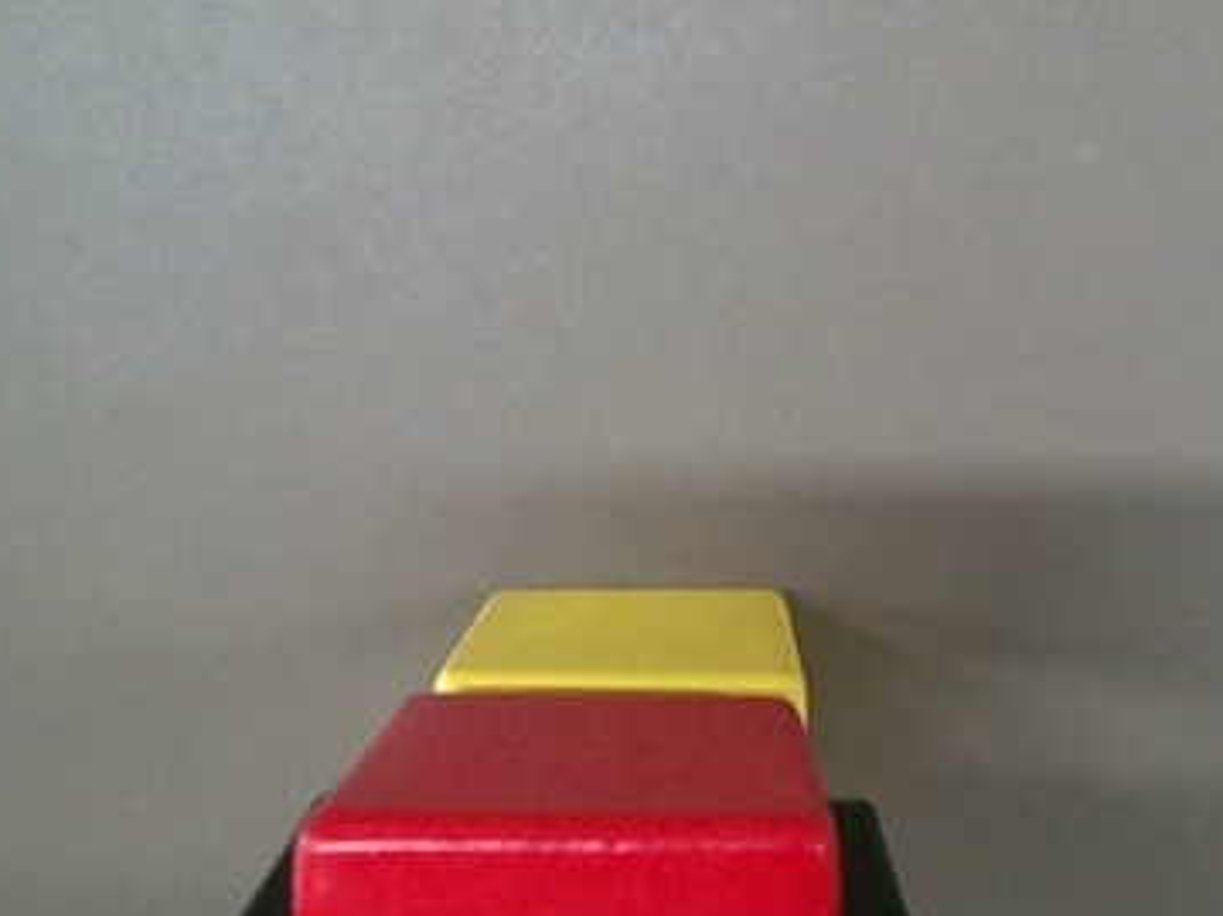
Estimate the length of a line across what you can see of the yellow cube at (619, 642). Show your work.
Physical span ≈ 4.9 cm
Edge pixels: (469, 630), (798, 658)
Span in the image = √((798 - 469)² + (658 - 630)²) = 330 px
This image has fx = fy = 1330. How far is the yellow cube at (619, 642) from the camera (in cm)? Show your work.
Depth = focal length × physical span / span in the image = 1330 × 4.9 / 330 = 19.7 cm
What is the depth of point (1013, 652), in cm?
22.3
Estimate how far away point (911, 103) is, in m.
0.215
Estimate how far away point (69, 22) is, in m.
0.217
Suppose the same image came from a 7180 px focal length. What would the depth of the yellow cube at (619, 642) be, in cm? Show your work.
Depth = focal length × physical span / span in the image = 7180 × 4.9 / 330 = 106.6 cm
